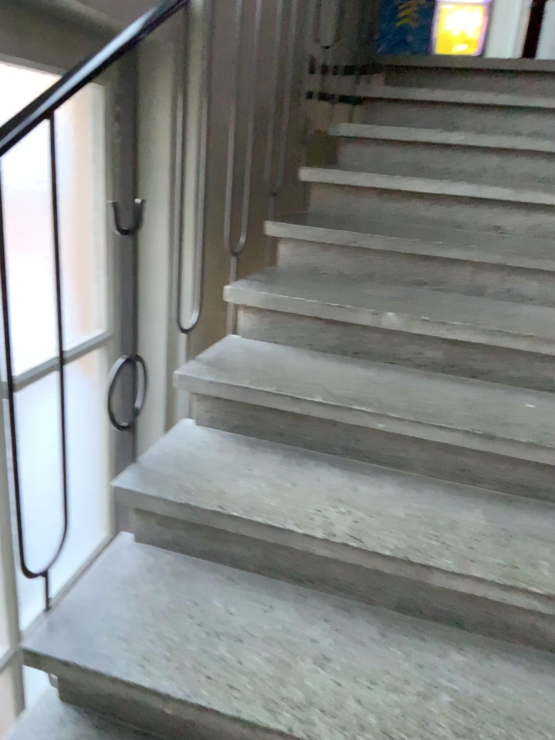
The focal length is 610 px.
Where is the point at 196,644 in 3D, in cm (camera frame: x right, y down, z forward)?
(-15, 54, 117)

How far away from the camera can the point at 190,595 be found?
1.29 m

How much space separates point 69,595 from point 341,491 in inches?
24.6

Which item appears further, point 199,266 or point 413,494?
point 199,266

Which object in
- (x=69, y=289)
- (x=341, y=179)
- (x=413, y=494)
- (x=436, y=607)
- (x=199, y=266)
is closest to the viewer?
(x=436, y=607)

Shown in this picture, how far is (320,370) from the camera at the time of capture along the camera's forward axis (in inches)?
66.1

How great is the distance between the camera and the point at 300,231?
2.06m

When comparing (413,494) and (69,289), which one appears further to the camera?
(69,289)

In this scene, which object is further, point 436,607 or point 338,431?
point 338,431

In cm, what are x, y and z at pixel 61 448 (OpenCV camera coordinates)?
(-68, 27, 192)

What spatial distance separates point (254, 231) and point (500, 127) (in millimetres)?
1199

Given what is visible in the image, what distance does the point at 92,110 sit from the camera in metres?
1.95

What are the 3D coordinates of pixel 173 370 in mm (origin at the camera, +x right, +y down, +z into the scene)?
(-390, 31, 2326)

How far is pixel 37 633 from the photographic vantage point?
1172 millimetres

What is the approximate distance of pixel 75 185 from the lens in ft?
6.90

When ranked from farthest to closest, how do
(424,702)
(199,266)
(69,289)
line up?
(199,266), (69,289), (424,702)

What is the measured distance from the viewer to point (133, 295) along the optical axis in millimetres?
2217

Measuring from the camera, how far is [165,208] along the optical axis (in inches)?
85.3

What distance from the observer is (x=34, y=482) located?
5.71 ft

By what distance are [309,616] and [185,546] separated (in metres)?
0.33

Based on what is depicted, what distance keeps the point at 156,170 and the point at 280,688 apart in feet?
5.48

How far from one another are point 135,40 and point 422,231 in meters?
1.08

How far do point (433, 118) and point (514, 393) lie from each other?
1.47 meters
